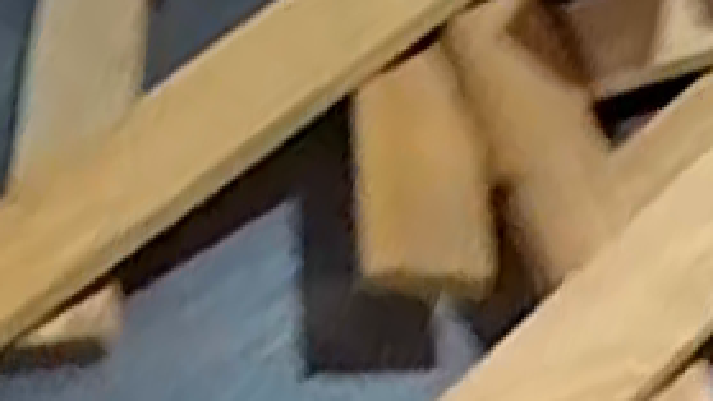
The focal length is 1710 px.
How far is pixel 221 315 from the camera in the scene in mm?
700

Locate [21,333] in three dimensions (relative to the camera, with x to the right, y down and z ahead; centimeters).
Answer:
(-13.0, 5.2, 66.7)

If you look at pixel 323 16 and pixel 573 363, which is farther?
pixel 323 16

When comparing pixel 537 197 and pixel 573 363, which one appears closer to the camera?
pixel 573 363

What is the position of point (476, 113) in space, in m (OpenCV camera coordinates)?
(0.050, -0.036, 0.715)

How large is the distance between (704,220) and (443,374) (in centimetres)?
13.8

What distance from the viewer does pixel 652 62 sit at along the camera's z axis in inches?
33.20

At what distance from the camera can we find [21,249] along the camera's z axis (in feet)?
2.226

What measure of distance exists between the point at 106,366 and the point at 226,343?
5.2cm

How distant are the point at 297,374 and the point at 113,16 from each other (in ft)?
0.730

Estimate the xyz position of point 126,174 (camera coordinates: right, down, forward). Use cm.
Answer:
(-9.2, -1.0, 69.2)

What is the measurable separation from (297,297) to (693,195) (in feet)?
0.588

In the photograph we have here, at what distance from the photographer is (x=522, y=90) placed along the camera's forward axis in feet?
2.376

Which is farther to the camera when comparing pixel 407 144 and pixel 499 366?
pixel 407 144

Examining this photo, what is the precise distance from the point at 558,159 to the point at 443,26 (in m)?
0.077

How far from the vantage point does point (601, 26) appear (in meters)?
0.830

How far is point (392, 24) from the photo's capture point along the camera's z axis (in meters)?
0.731

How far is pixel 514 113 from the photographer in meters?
0.718

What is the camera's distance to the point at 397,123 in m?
0.709

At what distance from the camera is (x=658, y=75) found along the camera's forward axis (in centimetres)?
83.3

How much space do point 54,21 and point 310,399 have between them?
9.71 inches
